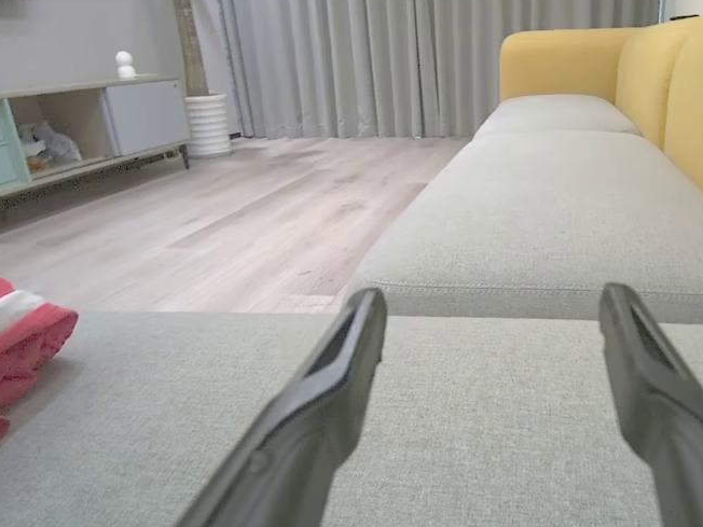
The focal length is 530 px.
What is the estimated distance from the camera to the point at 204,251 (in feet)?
6.173

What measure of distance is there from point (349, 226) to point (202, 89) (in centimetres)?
197.8

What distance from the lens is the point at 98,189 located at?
114.50 inches

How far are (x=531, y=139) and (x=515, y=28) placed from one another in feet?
7.772

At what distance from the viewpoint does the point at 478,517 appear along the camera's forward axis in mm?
261

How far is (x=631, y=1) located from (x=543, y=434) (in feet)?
11.625

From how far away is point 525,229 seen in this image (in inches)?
27.32

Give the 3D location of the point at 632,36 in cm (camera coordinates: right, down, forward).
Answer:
(132.1, -110.2, 230.5)

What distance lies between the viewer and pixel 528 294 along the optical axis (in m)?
0.596

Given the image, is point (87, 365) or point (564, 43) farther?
point (564, 43)

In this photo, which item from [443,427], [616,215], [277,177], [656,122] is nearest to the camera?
[443,427]

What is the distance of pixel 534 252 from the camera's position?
25.05 inches

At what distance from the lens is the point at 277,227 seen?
2031 mm

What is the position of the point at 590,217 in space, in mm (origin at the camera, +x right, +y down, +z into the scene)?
(333, -66, 701)

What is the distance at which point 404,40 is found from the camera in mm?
3545

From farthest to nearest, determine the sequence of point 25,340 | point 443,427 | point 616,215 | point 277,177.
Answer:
1. point 277,177
2. point 616,215
3. point 25,340
4. point 443,427

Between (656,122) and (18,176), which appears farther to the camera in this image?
(18,176)

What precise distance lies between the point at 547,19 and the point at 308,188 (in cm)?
195.0

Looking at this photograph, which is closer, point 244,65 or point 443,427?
point 443,427

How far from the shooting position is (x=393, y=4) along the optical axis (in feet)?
11.462

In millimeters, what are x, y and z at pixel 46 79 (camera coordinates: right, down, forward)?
(-1373, -853, 2817)

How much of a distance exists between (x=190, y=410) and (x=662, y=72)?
155.8 centimetres

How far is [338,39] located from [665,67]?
2694 millimetres
